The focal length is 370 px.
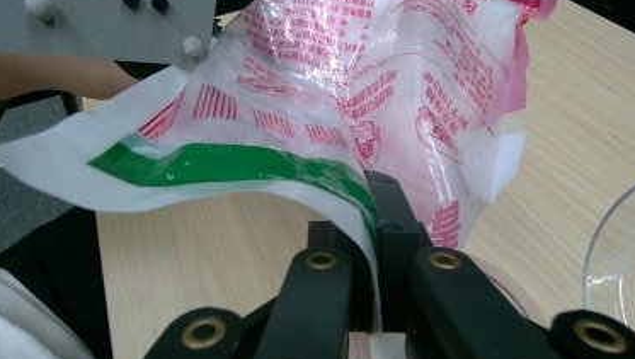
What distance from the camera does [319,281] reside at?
6.7cm

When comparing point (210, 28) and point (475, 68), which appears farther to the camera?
point (475, 68)

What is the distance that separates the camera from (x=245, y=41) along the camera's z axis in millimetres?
141

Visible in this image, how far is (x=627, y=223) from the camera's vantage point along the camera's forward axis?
0.123 m

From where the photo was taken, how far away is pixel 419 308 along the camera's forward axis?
0.238 ft

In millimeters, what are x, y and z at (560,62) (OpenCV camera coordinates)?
(265, -128, 391)

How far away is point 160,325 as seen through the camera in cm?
23.8

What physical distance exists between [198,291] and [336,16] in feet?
0.650

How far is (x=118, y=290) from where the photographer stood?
25.4 cm

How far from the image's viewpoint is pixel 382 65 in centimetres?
13.9

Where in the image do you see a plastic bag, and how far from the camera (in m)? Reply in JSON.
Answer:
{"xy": [368, 77], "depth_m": 0.146}

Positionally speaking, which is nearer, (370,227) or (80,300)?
(370,227)

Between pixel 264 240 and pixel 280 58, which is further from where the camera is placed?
pixel 264 240

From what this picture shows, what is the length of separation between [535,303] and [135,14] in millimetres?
265

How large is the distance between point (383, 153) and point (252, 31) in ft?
0.229

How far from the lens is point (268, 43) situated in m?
0.146

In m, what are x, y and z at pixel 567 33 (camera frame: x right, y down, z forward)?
(0.295, -0.173, 0.424)

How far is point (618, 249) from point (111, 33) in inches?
6.88
